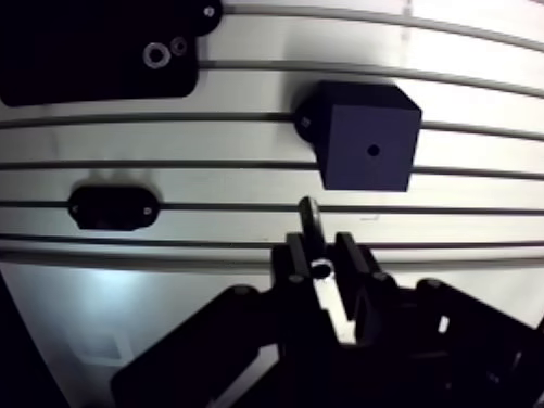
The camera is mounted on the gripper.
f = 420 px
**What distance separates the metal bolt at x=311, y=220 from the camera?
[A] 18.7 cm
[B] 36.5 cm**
[A] 18.7 cm

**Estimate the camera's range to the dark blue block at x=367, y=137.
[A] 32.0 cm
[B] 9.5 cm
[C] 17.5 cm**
[A] 32.0 cm

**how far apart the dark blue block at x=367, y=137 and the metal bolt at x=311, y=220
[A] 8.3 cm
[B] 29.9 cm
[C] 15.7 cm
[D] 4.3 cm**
[C] 15.7 cm

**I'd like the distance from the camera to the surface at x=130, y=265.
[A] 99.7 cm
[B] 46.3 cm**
[B] 46.3 cm

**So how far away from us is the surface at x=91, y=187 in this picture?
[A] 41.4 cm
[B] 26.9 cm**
[A] 41.4 cm

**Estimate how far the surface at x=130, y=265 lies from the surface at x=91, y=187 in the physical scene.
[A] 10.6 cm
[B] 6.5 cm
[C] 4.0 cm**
[A] 10.6 cm

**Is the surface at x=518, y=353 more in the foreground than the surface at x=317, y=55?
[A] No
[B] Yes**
[B] Yes

